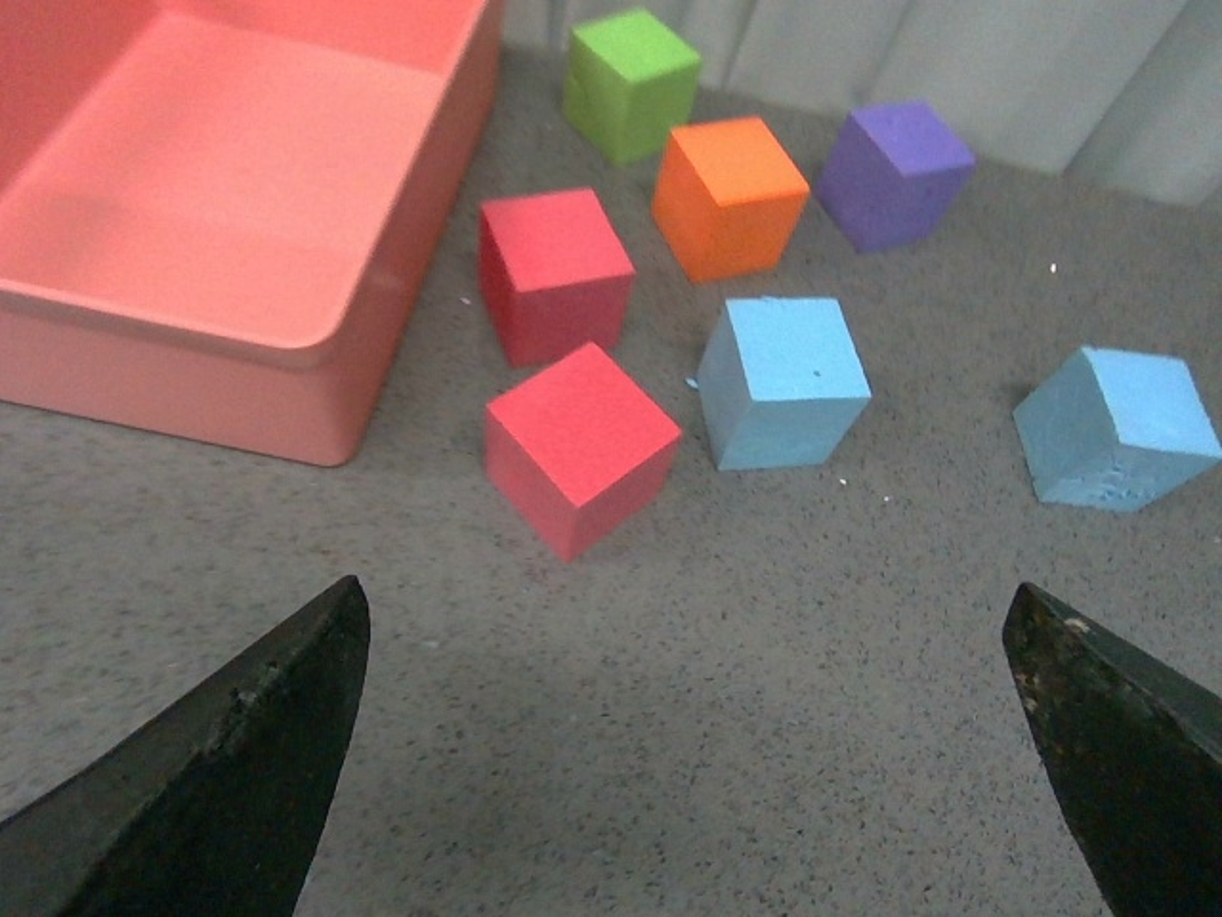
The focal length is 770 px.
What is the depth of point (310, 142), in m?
0.46
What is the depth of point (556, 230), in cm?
36.7
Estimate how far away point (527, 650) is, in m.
0.32
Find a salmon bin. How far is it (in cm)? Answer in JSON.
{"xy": [231, 172], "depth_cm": 43.3}
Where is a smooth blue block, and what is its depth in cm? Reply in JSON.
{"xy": [1114, 430], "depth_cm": 35.8}
